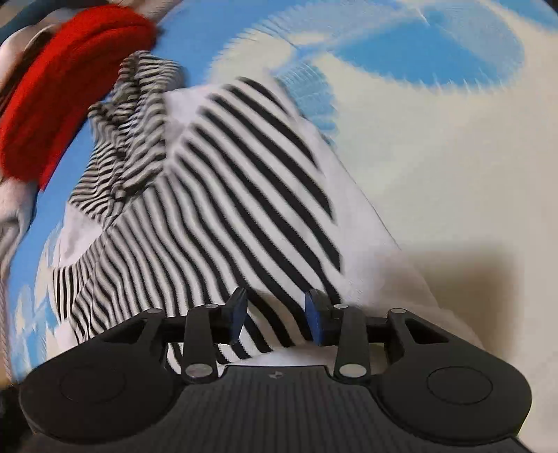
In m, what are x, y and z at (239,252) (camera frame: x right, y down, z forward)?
(-0.027, 0.013, 0.186)

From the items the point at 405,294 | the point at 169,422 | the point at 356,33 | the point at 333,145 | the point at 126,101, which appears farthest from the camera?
the point at 126,101

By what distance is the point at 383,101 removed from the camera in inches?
7.03

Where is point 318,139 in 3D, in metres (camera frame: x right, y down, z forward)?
(0.030, -0.069, 0.180)

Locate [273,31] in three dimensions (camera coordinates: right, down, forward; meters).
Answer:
(-0.004, -0.273, 0.274)

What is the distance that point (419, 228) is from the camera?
0.144 meters

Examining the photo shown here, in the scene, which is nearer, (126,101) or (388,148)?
(388,148)

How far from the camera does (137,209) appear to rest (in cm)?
25.9

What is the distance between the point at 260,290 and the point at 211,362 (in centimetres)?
11.0

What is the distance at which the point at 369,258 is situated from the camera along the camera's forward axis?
0.147 meters

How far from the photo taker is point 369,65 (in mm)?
195

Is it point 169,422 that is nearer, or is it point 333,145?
point 169,422

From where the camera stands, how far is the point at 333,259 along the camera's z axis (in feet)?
0.512

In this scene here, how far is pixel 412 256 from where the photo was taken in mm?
140

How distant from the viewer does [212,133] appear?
0.643 ft

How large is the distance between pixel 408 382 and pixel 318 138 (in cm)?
16.8

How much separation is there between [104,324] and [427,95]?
388mm

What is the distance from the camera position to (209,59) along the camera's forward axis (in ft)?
1.034

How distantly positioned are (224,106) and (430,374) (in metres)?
0.216

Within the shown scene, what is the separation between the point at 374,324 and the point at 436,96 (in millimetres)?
185

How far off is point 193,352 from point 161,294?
166 millimetres

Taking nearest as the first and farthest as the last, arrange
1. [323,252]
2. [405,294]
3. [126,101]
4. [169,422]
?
[169,422], [405,294], [323,252], [126,101]

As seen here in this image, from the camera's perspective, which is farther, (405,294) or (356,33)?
(356,33)
